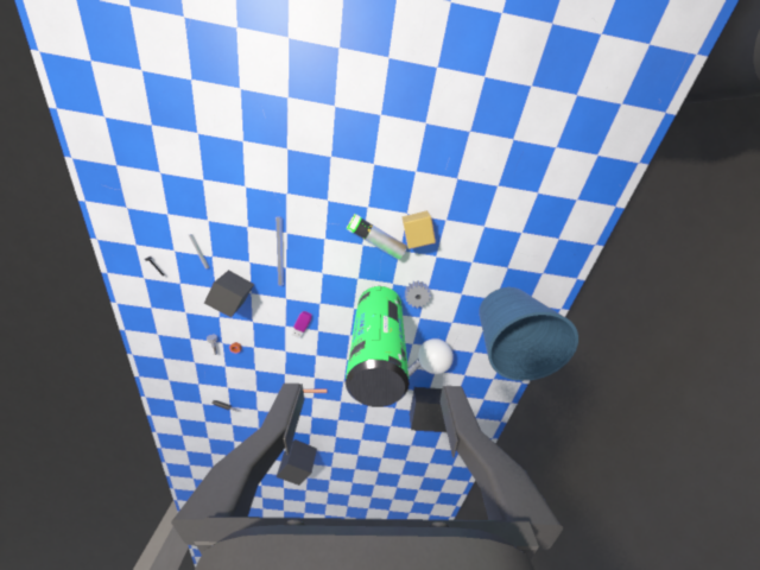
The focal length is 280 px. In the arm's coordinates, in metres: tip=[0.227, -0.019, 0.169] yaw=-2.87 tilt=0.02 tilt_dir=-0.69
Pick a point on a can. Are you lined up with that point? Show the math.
Can: at (378, 350)
Spot straight below the gripper: (379, 245)
Gap right in the image ≈ 0.001 m
Gap up in the image ≈ -0.054 m
Image right, in the arm's axes = (cos(yaw), sin(yaw)) = (cos(-2.87), sin(-2.87)) = (-0.963, -0.268)
Image up, in the arm's axes = (-sin(yaw), cos(yaw)) = (0.268, -0.963)
Move = gap right * image right + gap up * image up = 0.001 * (-0.963, -0.268) + (-0.054) * (0.268, -0.963) = (-0.015, 0.052) m
Target = tip + move = (0.227, -0.019) + (-0.015, 0.052) = (0.212, 0.033) m
Length of the move = sqrt((-0.015)^2 + 0.052^2) = 0.054 m
Lined up (within 0.02 m)? 0.054 >= 0.02, so no
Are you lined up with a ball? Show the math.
Ball: at (435, 356)
Spot straight below the gripper: (379, 245)
Gap right in the image ≈ 0.068 m
Gap up in the image ≈ -0.131 m
Image right, in the arm's axes = (cos(yaw), sin(yaw)) = (cos(-2.87), sin(-2.87)) = (-0.963, -0.268)
Image up, in the arm's axes = (-sin(yaw), cos(yaw)) = (0.268, -0.963)
Move = gap right * image right + gap up * image up = 0.068 * (-0.963, -0.268) + (-0.131) * (0.268, -0.963) = (-0.101, 0.108) m
Target = tip + move = (0.227, -0.019) + (-0.101, 0.108) = (0.126, 0.089) m
Length of the move = sqrt((-0.101)^2 + 0.108^2) = 0.148 m
Lined up (within 0.02 m)? 0.148 >= 0.02, so no
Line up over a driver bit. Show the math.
Driver bit: at (279, 249)
Spot straight below the gripper: (379, 245)
Gap right in the image ≈ -0.111 m
Gap up in the image ≈ -0.012 m
Image right, in the arm's axes = (cos(yaw), sin(yaw)) = (cos(-2.87), sin(-2.87)) = (-0.963, -0.268)
Image up, in the arm's axes = (-sin(yaw), cos(yaw)) = (0.268, -0.963)
Move = gap right * image right + gap up * image up = -0.111 * (-0.963, -0.268) + (-0.012) * (0.268, -0.963) = (0.104, 0.041) m
Target = tip + move = (0.227, -0.019) + (0.104, 0.041) = (0.331, 0.022) m
Length of the move = sqrt(0.104^2 + 0.041^2) = 0.112 m
Lined up to begin with (within 0.02 m)? 0.112 >= 0.02, so no
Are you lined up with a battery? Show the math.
Battery: at (377, 236)
Spot straight below the gripper: (379, 245)
Gap right in the image ≈ -0.004 m
Gap up in the image ≈ 0.009 m
Image right, in the arm's axes = (cos(yaw), sin(yaw)) = (cos(-2.87), sin(-2.87)) = (-0.963, -0.268)
Image up, in the arm's axes = (-sin(yaw), cos(yaw)) = (0.268, -0.963)
Move = gap right * image right + gap up * image up = -0.004 * (-0.963, -0.268) + 0.009 * (0.268, -0.963) = (0.006, -0.008) m
Target = tip + move = (0.227, -0.019) + (0.006, -0.008) = (0.233, -0.027) m
Length of the move = sqrt(0.006^2 + (-0.008)^2) = 0.010 m
Lined up (within 0.02 m)? 0.010 < 0.02, so yes
